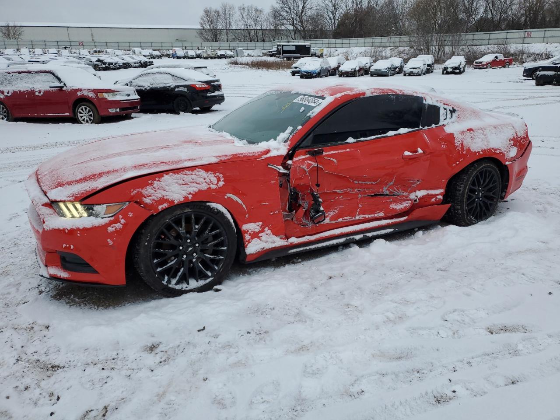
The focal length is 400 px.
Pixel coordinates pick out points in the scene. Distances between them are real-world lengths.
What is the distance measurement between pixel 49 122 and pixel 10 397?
35.9ft

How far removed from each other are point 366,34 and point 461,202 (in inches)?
2924

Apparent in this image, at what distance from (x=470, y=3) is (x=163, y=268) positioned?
6623 centimetres

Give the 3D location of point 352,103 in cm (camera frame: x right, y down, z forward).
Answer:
(64, -94, 352)

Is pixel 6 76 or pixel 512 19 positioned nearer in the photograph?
pixel 6 76

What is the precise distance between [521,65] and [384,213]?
4023 centimetres

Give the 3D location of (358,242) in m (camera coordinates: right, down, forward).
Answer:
(0.79, 0.32, 3.98)

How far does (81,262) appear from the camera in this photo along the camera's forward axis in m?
2.70

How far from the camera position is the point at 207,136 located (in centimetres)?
365

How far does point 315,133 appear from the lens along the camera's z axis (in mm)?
3316

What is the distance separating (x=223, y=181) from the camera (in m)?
2.94

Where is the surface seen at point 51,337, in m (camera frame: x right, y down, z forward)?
(-1.48, 0.82, 2.56)

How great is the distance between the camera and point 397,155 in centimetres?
361

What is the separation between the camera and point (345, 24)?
72.4 m

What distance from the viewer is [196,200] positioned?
2838 millimetres

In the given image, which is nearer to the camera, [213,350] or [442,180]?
[213,350]

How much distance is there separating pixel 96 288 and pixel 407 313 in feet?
7.77

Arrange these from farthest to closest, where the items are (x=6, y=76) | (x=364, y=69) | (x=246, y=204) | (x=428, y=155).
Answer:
1. (x=364, y=69)
2. (x=6, y=76)
3. (x=428, y=155)
4. (x=246, y=204)

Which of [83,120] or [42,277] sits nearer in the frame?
[42,277]

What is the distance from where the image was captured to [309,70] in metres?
26.8

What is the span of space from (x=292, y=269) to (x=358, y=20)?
76.8 meters

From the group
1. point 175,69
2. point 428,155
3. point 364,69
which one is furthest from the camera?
point 364,69

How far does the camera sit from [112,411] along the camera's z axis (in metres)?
2.01
